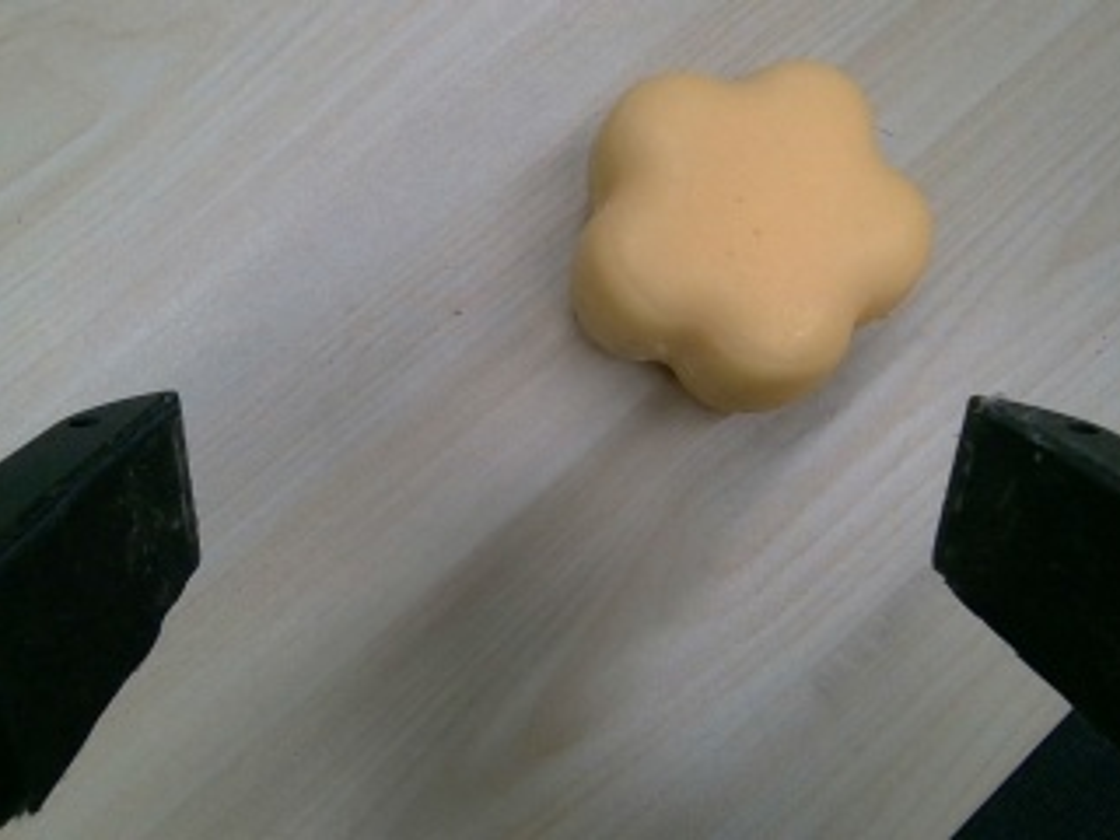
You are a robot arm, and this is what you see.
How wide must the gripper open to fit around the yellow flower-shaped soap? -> 6.2 centimeters
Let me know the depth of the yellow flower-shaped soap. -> Somewhere near 13.1 centimeters.
